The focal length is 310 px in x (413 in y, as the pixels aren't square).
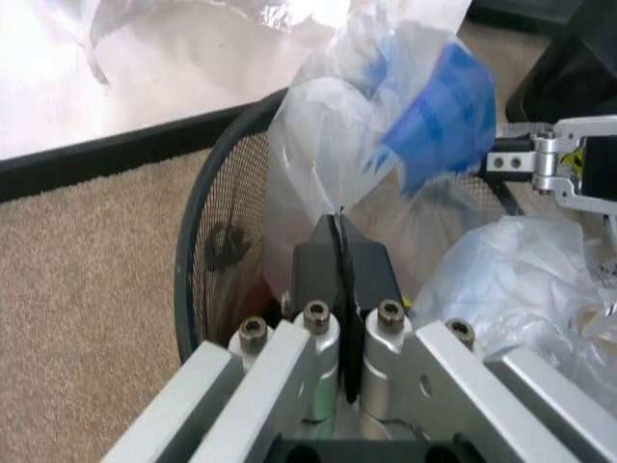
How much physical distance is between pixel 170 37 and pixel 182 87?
58mm

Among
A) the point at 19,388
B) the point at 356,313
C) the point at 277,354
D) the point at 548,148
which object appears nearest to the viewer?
the point at 277,354

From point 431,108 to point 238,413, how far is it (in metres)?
0.140

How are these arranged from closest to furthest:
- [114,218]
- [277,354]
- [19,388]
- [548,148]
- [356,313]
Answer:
[277,354] < [356,313] < [548,148] < [19,388] < [114,218]

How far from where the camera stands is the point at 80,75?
13.90 inches

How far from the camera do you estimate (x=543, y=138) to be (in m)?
0.205

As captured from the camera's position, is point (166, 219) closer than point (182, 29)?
No

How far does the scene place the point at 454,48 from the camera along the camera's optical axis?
163 mm

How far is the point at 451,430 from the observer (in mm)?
70

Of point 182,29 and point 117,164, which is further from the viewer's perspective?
point 117,164

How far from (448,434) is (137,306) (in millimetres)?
411

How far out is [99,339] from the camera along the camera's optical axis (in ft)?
1.217

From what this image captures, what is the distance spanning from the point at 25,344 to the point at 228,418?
1.405 ft

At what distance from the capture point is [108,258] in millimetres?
410

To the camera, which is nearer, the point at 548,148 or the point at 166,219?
the point at 548,148

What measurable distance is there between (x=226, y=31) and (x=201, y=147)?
15.2cm

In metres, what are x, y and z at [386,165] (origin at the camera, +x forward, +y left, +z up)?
(0.152, -0.038, 0.025)

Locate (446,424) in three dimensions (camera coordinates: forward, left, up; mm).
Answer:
(72, -32, -33)

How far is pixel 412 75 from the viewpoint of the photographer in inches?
6.18

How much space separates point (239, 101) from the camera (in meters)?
0.482

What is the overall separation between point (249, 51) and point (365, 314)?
40.7 cm

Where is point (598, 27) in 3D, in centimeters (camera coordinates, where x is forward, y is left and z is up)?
(53.3, -49.1, 26.2)

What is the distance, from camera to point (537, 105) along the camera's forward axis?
63.8 centimetres
